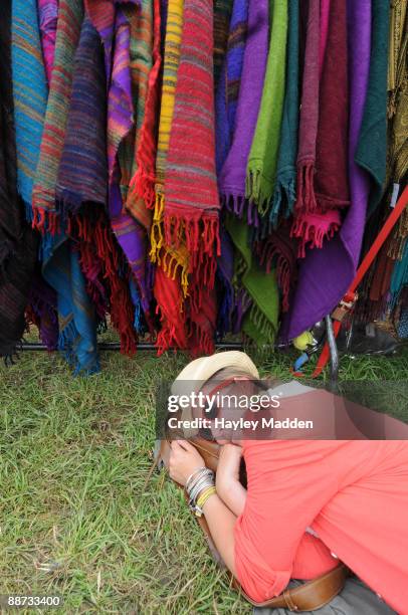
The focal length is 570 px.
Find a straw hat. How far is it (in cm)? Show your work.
Pixel: (206, 373)
Endpoints: (178, 395), (244, 353)
Span in pixels = √((244 - 178)² + (395 - 353)²) = 78 px
True span ≈ 22.0 cm
Distance from the camera = focal length · true span / span in pixels = 570 · 22.0 / 78 = 160.8 cm
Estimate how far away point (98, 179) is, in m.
1.603
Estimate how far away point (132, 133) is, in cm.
163.0
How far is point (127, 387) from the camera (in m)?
2.290
